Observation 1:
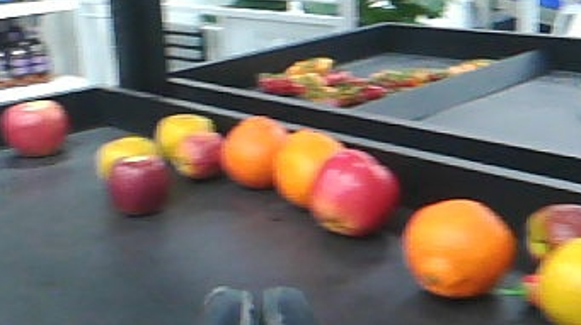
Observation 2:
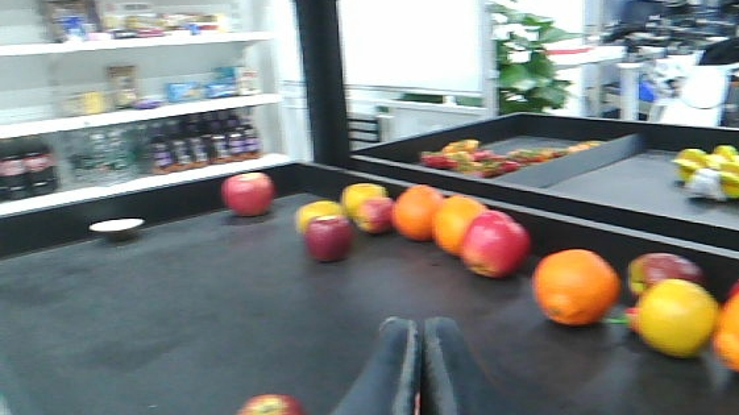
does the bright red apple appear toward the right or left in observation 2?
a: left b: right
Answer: a
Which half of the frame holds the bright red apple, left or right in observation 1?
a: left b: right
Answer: a
